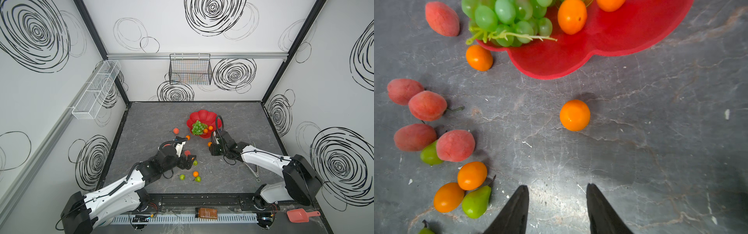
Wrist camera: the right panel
- how far do the fingers have to go forward to get to the orange located at (574, 115)
A. 23 millimetres
B. 87 millimetres
C. 36 millimetres
D. 56 millimetres
- D
- Which way is the orange located at (574, 115), left or right of the gripper jaws?
A. left
B. right
- B
